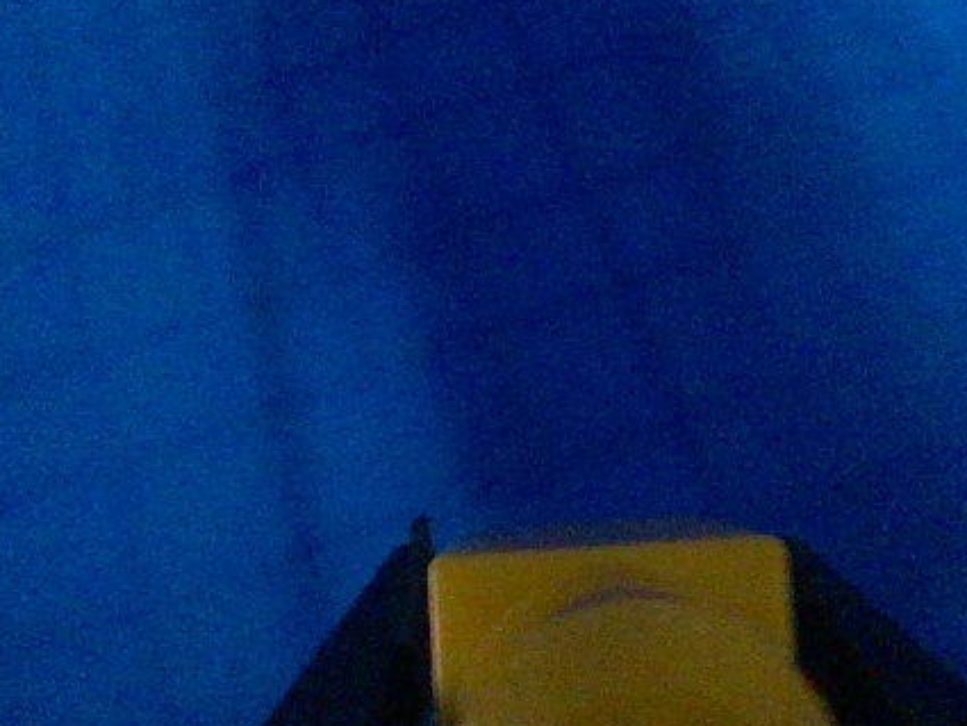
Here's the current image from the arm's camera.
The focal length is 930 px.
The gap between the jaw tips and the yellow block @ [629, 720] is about 3 cm.
